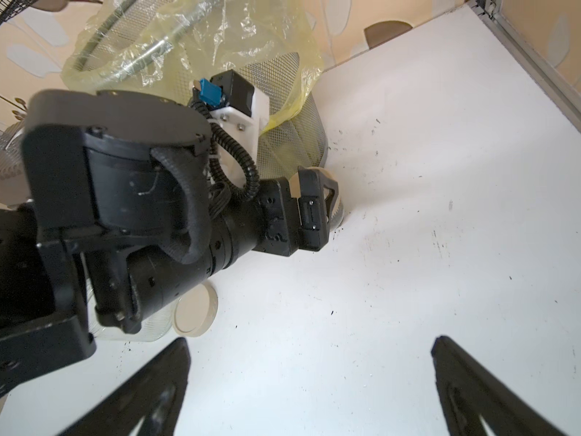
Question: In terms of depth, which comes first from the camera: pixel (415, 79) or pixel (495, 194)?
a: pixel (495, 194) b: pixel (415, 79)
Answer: a

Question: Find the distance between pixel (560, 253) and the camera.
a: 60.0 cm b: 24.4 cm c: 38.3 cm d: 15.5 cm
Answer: b

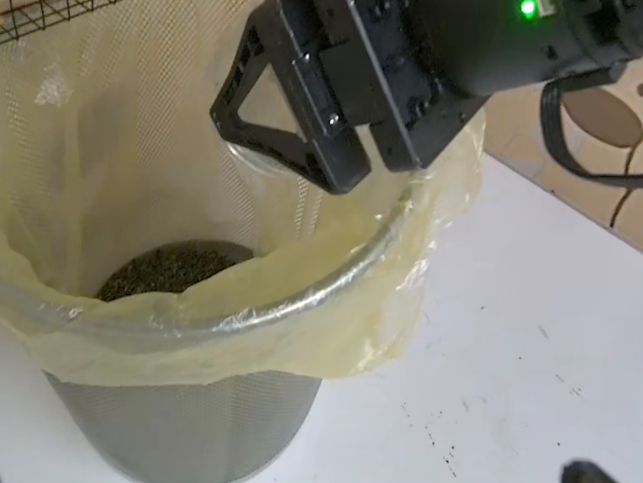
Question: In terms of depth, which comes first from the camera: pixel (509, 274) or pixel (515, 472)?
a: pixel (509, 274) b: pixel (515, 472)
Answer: b

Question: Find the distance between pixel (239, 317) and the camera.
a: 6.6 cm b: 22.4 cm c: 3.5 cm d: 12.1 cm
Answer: b

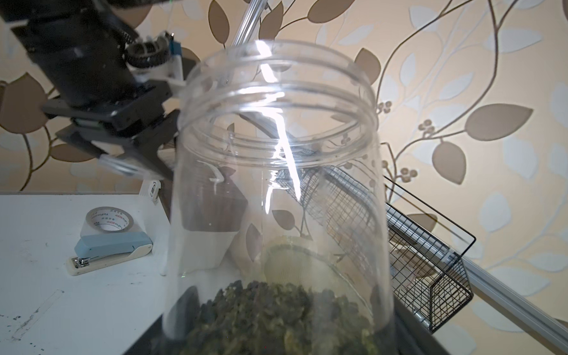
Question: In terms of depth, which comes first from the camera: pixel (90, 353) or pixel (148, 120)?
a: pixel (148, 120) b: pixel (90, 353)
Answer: a

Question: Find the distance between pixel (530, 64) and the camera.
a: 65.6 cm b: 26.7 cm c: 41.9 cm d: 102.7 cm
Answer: c

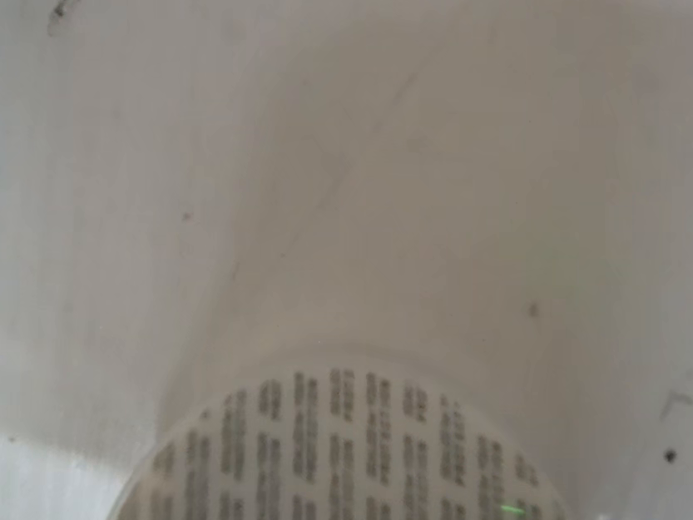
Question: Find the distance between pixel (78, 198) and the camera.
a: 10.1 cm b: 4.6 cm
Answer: a

